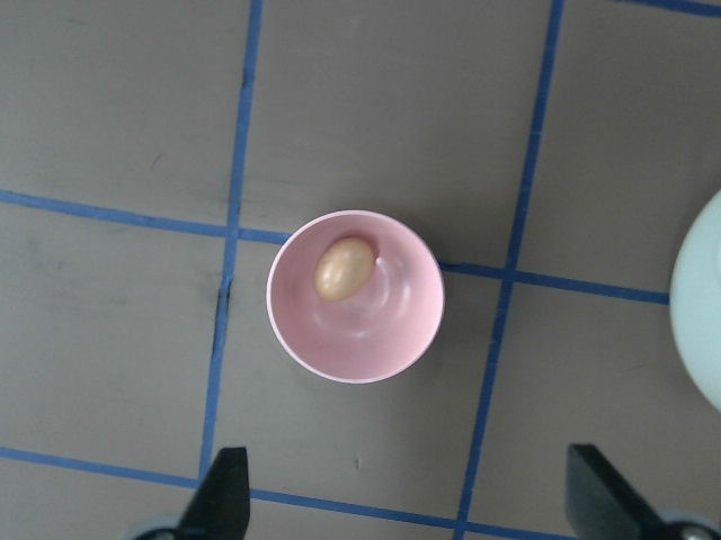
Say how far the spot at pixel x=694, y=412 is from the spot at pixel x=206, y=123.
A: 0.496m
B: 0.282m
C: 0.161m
A
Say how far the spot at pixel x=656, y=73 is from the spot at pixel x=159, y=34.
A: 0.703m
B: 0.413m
B
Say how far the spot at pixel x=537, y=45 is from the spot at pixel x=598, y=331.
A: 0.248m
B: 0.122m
A
